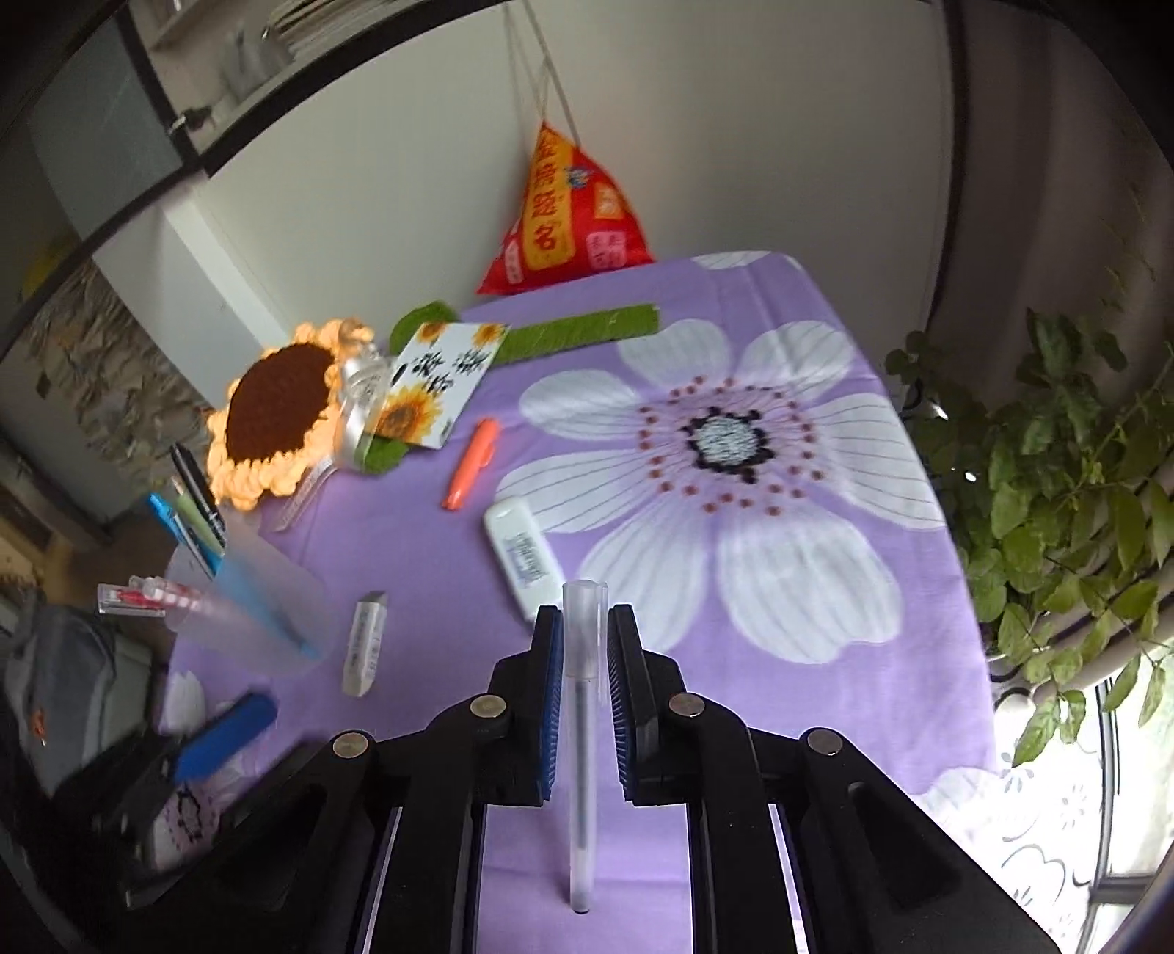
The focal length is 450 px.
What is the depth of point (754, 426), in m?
0.242
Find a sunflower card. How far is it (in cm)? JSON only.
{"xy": [438, 372], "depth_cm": 30.5}
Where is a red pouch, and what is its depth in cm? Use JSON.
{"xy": [577, 227], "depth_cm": 38.0}
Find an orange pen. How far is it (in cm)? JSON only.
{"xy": [478, 452], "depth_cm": 27.5}
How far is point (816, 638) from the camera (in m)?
0.173
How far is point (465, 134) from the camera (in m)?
0.394
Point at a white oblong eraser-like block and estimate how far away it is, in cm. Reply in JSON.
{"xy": [519, 544], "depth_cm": 22.1}
